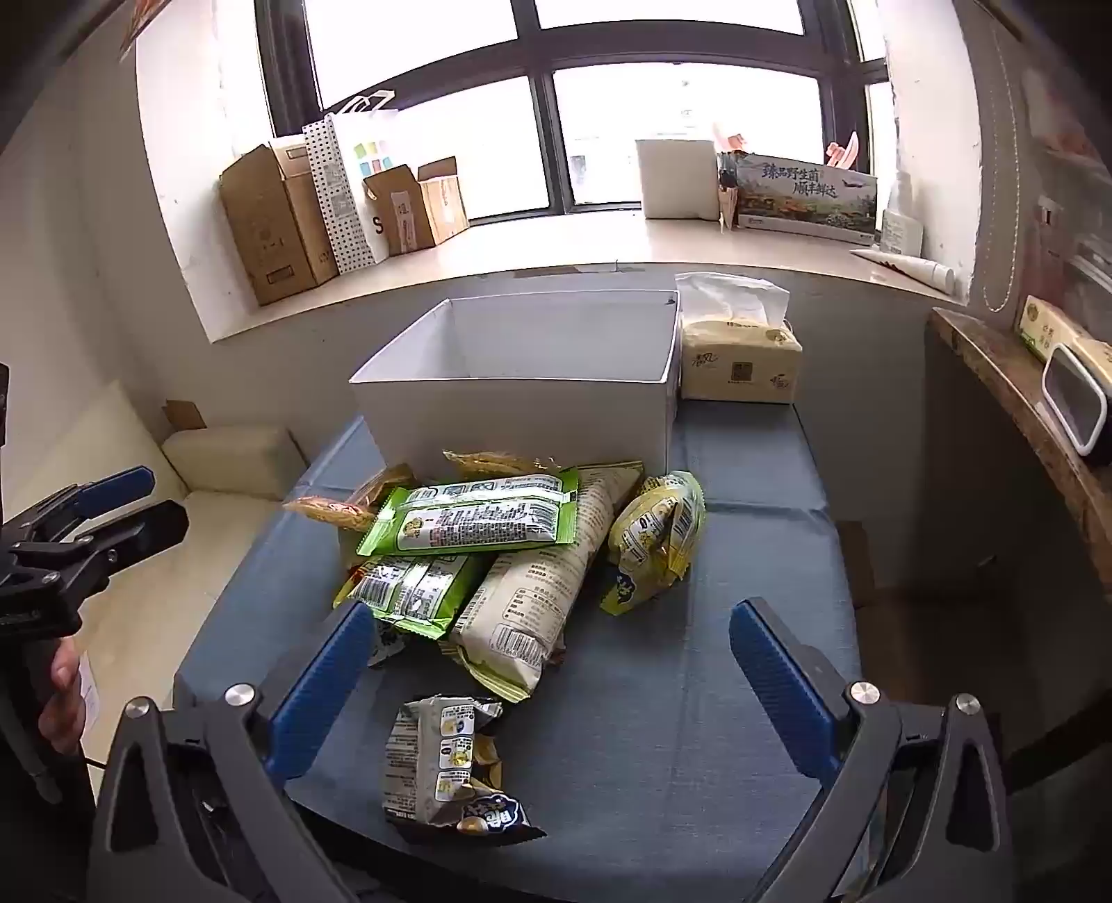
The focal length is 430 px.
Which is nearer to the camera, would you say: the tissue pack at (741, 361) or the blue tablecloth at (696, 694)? The blue tablecloth
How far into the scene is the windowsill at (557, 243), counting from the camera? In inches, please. ~25.0 in
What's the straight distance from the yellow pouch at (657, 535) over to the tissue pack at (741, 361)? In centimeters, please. ~26.1 cm
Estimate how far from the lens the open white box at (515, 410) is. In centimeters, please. ~32.8 cm
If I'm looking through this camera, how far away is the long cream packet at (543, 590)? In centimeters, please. ~24.2 cm
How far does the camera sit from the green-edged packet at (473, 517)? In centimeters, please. ~27.4 cm
